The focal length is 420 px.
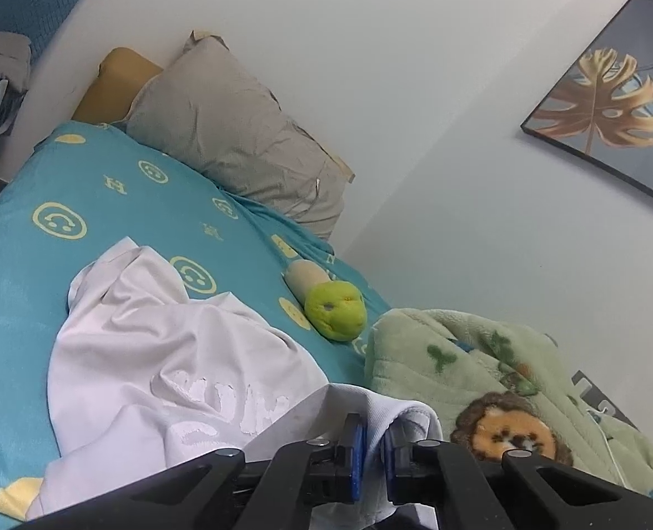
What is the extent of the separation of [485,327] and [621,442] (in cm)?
35.0

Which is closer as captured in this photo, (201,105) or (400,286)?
(201,105)

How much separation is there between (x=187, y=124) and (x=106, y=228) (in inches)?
21.34

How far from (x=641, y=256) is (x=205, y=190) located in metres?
1.109

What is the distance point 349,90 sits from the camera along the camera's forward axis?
50.89 inches

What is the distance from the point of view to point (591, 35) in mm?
1225

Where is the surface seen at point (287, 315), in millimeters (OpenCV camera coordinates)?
(-63, 79, 657)

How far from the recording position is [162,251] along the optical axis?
544 millimetres

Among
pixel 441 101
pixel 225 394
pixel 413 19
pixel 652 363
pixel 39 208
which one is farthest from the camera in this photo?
pixel 441 101

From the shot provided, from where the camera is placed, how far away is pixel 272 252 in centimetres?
92.6

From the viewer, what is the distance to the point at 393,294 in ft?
4.572

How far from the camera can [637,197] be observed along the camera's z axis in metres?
0.917

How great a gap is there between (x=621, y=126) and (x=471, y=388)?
1058mm

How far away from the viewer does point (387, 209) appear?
1.576 metres

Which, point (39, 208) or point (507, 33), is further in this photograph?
point (507, 33)

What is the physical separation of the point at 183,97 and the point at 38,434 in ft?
2.972

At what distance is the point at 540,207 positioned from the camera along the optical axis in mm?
1135

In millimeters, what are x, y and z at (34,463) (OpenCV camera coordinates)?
(-180, 107, 181)

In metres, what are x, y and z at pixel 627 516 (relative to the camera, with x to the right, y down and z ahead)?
(0.053, 0.043, 0.049)

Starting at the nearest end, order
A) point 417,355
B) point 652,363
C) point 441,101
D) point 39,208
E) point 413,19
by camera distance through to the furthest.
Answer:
point 39,208 → point 417,355 → point 652,363 → point 413,19 → point 441,101

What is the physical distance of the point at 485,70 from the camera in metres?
1.440

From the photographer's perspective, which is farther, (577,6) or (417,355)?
(577,6)

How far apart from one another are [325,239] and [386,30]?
0.744 metres
